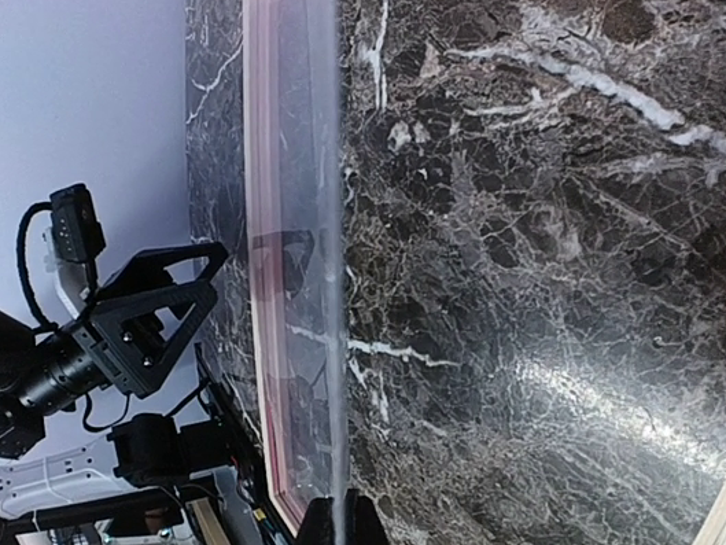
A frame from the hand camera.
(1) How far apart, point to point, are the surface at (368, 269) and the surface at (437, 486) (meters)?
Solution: About 0.111 m, straight-line.
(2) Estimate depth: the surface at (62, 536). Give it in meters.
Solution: It's 0.782 m away.
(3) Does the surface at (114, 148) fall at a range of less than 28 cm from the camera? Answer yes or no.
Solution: No
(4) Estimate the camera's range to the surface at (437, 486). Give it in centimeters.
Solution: Close to 20.4 cm.
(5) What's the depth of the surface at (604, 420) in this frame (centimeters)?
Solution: 12.5 cm from the camera.
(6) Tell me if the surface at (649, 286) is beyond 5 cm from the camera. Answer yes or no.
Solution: Yes
